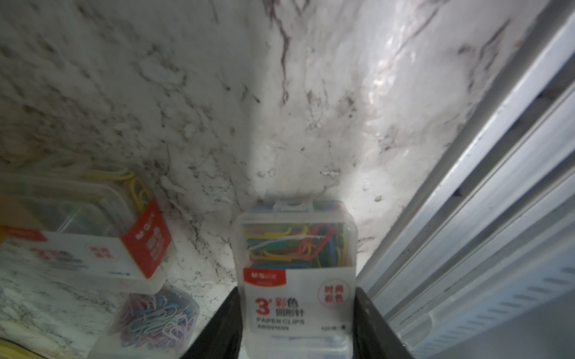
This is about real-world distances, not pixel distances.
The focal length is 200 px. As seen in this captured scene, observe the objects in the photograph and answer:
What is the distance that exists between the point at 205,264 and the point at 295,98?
119mm

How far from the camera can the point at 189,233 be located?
11.5cm

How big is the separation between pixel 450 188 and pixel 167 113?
119mm

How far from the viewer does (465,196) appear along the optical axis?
9.2 cm

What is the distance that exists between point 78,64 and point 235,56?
5.1 centimetres

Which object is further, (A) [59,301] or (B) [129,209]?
(A) [59,301]

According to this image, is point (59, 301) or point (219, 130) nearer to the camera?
point (219, 130)

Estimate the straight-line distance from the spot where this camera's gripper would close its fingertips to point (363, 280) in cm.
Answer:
6.7

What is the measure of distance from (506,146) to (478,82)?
0.104 feet

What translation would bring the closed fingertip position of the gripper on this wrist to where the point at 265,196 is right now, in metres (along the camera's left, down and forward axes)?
(0.014, -0.045, 0.000)

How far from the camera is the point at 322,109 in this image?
70 millimetres

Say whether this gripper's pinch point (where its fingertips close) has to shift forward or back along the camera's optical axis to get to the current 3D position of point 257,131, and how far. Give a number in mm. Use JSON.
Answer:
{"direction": "back", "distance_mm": 20}

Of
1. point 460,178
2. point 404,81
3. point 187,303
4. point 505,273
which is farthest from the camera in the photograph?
point 187,303

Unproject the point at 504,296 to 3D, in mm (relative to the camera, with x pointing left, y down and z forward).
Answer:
(-142, 72, 135)

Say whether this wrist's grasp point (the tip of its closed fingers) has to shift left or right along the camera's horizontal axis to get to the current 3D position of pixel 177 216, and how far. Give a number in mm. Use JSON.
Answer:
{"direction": "left", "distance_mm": 63}

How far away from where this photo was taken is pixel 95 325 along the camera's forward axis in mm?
220

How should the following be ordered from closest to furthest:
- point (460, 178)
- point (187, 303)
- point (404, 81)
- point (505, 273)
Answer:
point (404, 81), point (460, 178), point (505, 273), point (187, 303)

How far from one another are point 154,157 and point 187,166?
1.4 cm

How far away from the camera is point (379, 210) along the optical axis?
9.8cm

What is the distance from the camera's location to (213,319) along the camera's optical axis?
0.238ft

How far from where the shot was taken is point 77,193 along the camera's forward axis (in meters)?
0.075

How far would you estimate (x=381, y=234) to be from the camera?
109mm

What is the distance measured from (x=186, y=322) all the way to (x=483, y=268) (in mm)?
209

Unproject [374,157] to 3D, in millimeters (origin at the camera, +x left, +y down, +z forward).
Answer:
(-32, -10, 80)

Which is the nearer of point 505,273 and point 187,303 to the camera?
point 505,273

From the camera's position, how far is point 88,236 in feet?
0.262

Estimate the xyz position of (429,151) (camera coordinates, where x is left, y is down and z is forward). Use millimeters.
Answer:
(-53, -12, 78)
